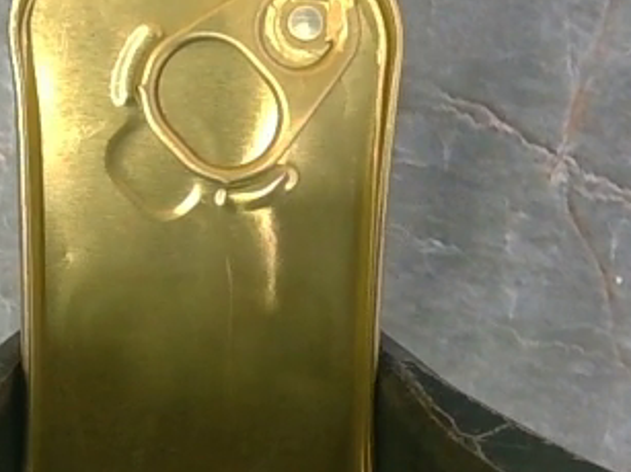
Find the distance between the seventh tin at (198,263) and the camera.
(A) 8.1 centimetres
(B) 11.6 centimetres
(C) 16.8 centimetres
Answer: B
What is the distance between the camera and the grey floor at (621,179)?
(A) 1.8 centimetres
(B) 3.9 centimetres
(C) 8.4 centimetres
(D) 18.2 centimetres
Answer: D
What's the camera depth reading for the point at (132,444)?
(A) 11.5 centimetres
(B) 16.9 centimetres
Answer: A
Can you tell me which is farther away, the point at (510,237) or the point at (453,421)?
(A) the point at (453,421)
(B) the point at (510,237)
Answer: B
